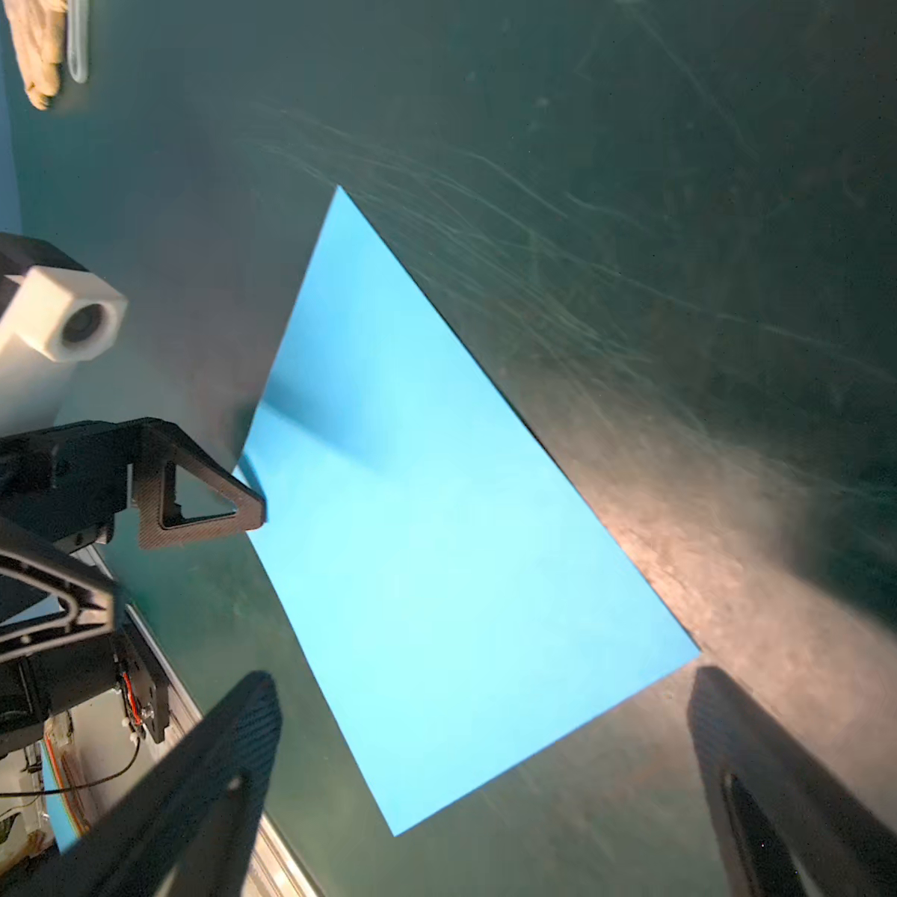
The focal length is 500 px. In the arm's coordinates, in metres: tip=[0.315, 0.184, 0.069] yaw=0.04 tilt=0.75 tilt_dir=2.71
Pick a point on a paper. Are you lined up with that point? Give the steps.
Paper: at (479, 618)
Where the gripper would land if lowered straight down: (617, 591)
Offset right in the picture ≈ -0.051 m
Offset up in the picture ≈ -0.025 m
Picture right, in the arm's axes = (cos(yaw), sin(yaw)) = (cos(0.04), sin(0.04)) = (0.999, 0.040)
Picture up, in the arm's axes = (-sin(yaw), cos(yaw)) = (-0.040, 0.999)
Move = offset right · picture right + offset up · picture up = -0.051 · (0.999, 0.040) + (-0.025) · (-0.040, 0.999) = (-0.050, -0.027) m
Target = tip + move = (0.315, 0.184) + (-0.050, -0.027) = (0.265, 0.157) m
Length of the move = √((-0.050)² + (-0.027)²) = 0.057 m
Lined up (within 0.02 m)? 0.057 ≥ 0.02, so no
